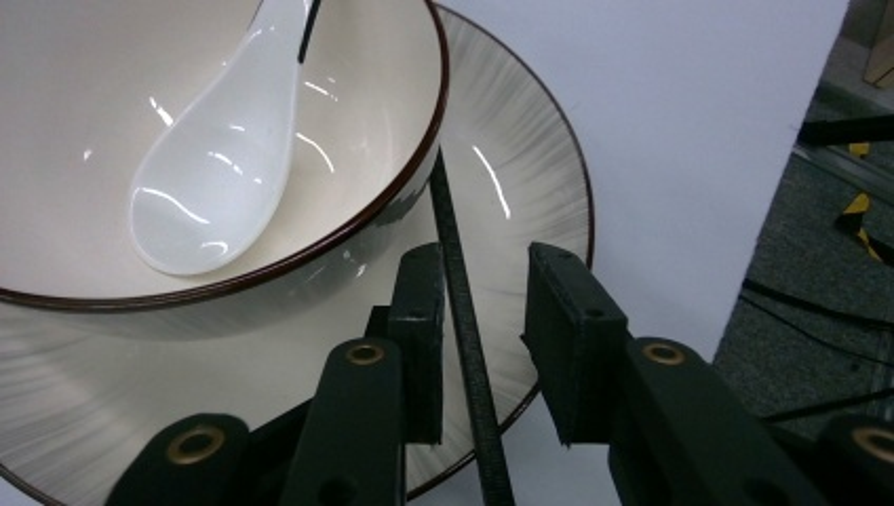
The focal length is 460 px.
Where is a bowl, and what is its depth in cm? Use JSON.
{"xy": [112, 62], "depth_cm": 12.8}
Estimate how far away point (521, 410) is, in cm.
9.7
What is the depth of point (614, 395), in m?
0.073
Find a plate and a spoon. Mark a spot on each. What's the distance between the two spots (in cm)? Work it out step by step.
Plate: at (93, 388), depth ≈ 12.0 cm
Spoon: at (211, 173), depth ≈ 12.1 cm
Difference in the image plane ≈ 6.5 cm
Depth difference = 12.1 - 12.0 = 0.1 cm
Total distance = √(difference in the image plane² + depth difference²) = √(6.5² + 0.1²) = 6.5 cm
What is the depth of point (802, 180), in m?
1.012
